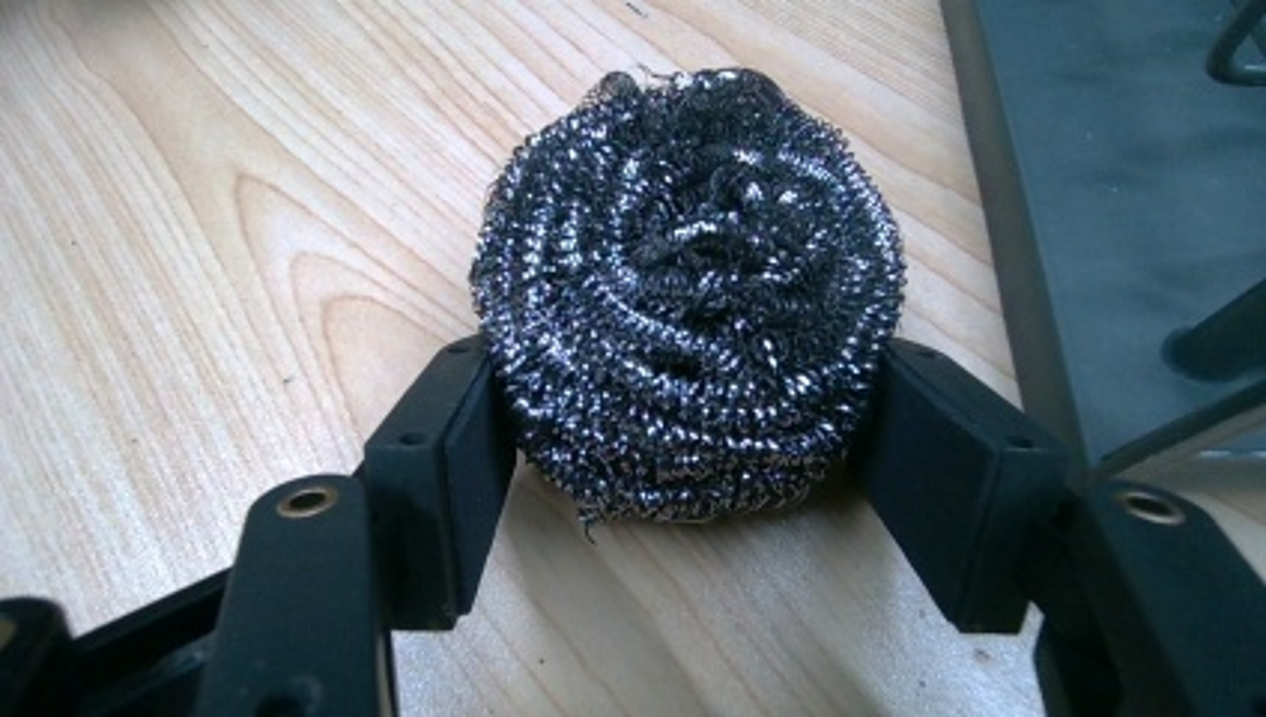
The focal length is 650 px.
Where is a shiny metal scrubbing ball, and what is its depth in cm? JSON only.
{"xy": [688, 273], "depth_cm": 8.1}
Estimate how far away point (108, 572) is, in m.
0.104
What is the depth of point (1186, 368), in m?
0.096
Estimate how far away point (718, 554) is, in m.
0.102
